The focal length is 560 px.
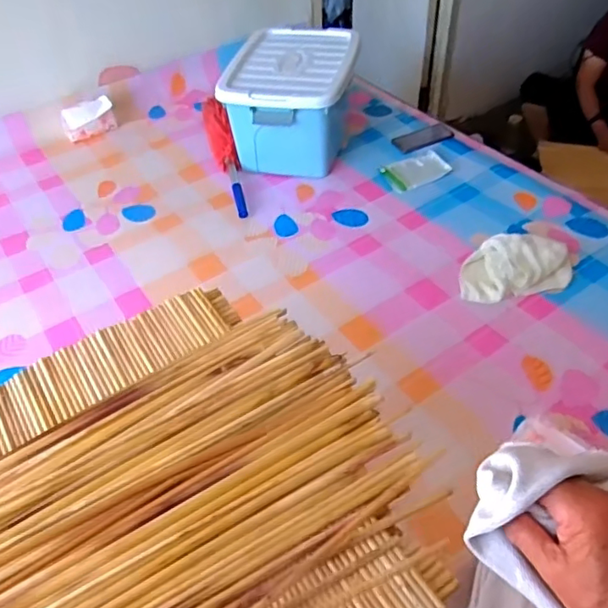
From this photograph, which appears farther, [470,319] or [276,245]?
[276,245]

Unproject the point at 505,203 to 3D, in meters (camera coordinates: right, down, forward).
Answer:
(0.463, -0.231, 1.300)

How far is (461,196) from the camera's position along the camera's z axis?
133.6 cm

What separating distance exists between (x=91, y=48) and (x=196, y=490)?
156.9 cm

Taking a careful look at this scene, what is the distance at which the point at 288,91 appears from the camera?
1255 millimetres

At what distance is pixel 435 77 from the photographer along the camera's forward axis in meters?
2.267

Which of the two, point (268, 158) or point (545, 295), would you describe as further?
point (268, 158)

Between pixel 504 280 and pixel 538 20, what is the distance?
159.9 centimetres

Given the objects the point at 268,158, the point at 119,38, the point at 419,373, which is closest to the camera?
the point at 419,373

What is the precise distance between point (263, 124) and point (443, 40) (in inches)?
47.78

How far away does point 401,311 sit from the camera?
111.1 centimetres

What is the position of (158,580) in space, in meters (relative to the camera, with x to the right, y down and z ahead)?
(-0.136, 0.258, 0.527)

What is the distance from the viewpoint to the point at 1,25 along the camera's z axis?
1.571 meters

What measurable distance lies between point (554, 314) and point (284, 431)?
0.691 metres

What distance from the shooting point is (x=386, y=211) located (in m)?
1.309

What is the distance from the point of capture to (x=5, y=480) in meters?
0.603

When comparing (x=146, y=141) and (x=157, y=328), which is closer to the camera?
(x=157, y=328)

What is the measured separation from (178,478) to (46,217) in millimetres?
971

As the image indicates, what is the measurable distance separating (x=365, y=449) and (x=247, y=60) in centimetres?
110.0

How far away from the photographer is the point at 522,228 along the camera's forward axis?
4.071 ft

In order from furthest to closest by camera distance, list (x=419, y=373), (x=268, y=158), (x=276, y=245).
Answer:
(x=268, y=158), (x=276, y=245), (x=419, y=373)

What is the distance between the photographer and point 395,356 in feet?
3.431

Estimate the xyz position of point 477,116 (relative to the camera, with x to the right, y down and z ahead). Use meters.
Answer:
(0.742, -0.803, 2.419)
